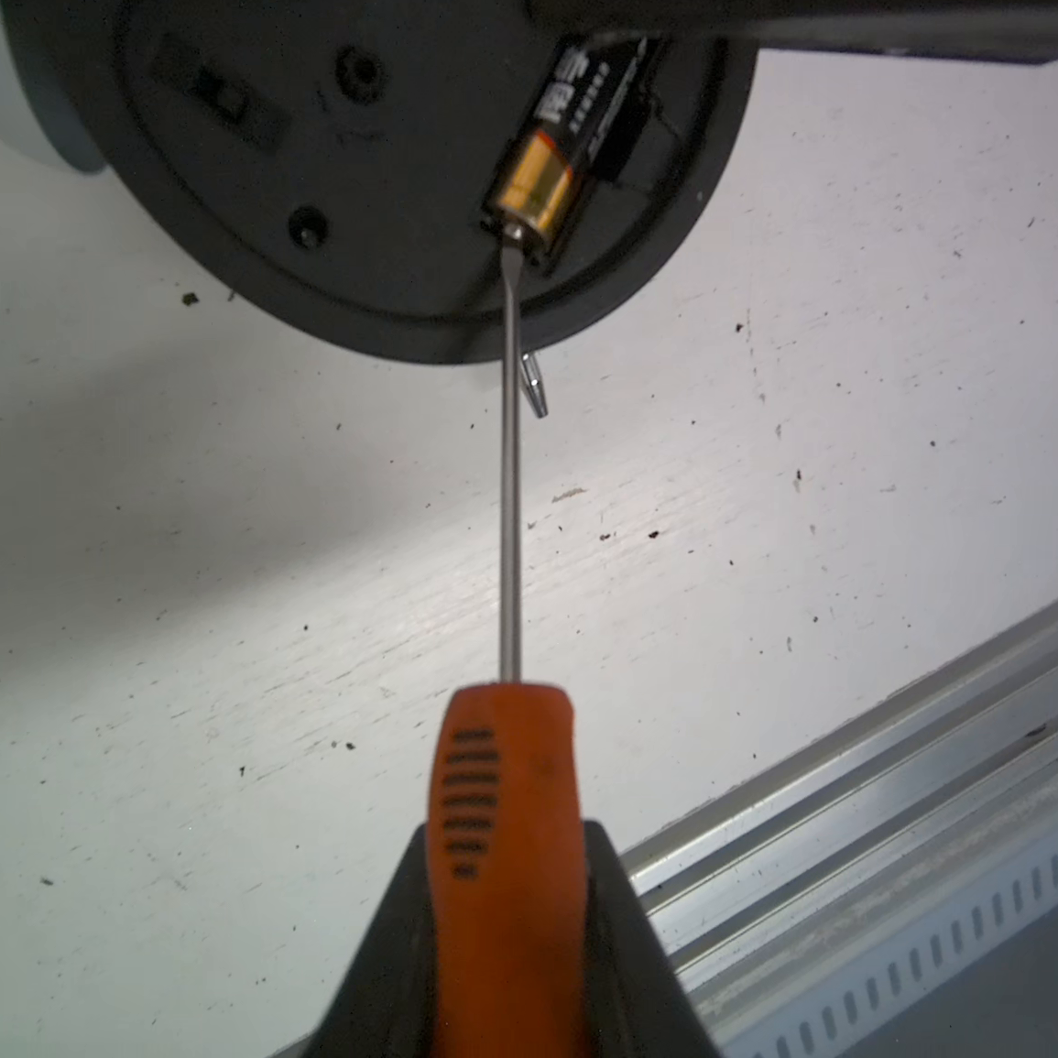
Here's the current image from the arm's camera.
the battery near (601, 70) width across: 1.3 cm
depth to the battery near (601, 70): 10.4 cm
